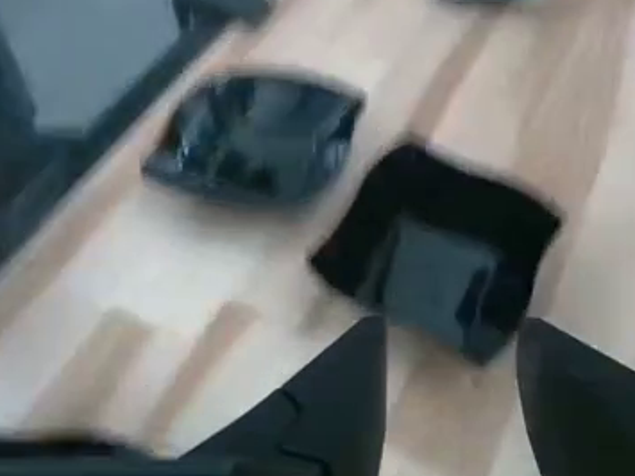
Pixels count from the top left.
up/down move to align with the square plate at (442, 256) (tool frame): 0.045 m down.
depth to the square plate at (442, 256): 0.265 m.
